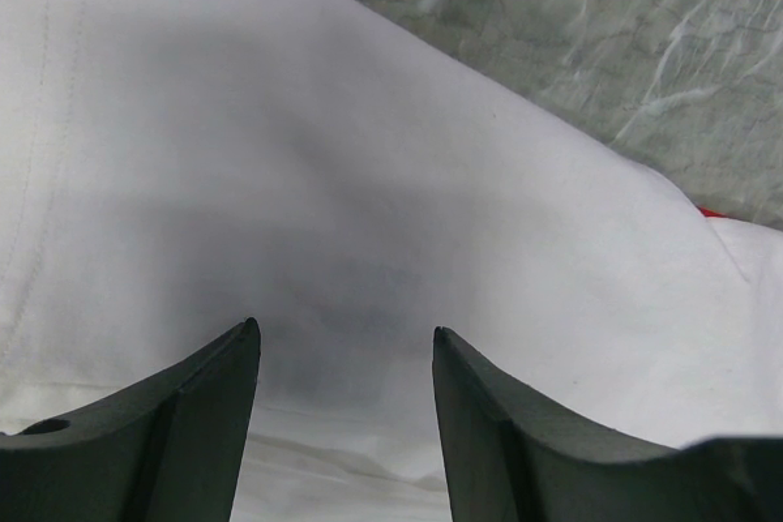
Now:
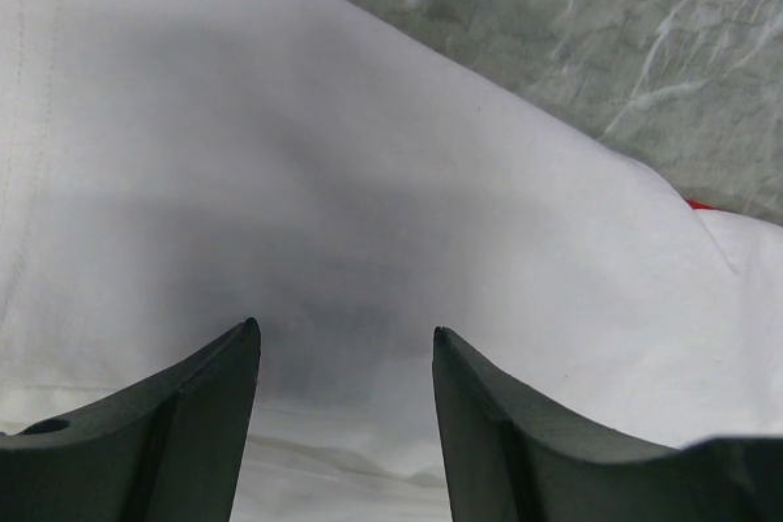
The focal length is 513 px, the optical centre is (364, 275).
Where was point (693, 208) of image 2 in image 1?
[705, 215]
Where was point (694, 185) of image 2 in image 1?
[705, 192]
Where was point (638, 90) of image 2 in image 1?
[650, 96]
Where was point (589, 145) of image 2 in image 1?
[600, 150]
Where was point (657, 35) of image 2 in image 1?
[669, 41]
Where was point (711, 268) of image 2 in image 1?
[722, 274]
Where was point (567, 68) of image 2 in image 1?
[579, 73]
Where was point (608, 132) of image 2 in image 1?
[619, 137]
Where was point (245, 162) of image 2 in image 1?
[258, 164]
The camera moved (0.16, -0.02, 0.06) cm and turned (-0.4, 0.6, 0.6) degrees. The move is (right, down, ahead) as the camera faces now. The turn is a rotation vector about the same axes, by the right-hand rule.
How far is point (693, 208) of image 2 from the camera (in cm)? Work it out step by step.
In image 1: (705, 215)
Lens distortion: small
Corrected for the turn = (705, 215) rotated by (0.4, -0.6, -0.6) degrees = (697, 208)
Shift in x = 697 − 693 = 4 px, too small to triangulate
Estimated depth ≈ 18.5 cm
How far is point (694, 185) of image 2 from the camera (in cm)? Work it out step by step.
In image 1: (705, 192)
Lens distortion: small
Corrected for the turn = (705, 192) rotated by (0.4, -0.6, -0.6) degrees = (697, 185)
Shift in x = 697 − 694 = 3 px, too small to triangulate
Estimated depth ≈ 18.9 cm
